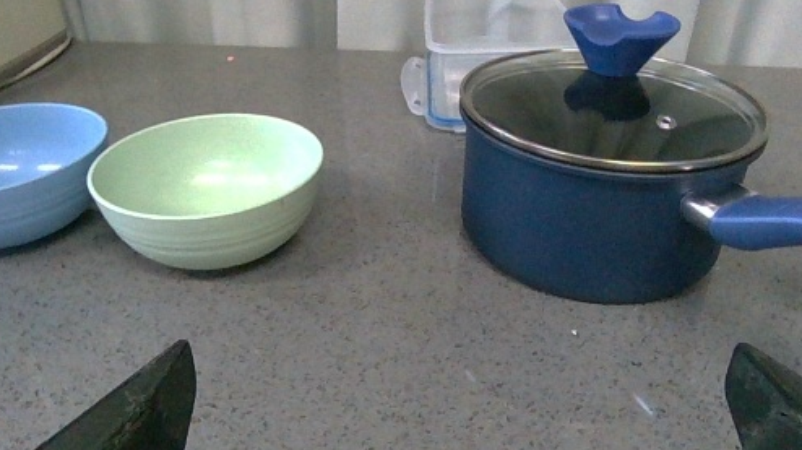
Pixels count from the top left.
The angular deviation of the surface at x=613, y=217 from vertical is 5 deg.
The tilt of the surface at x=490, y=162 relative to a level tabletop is 85 deg.
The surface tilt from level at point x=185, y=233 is 79 deg.
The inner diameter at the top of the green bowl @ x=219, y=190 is 13 cm.
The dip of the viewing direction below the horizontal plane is 32 deg.
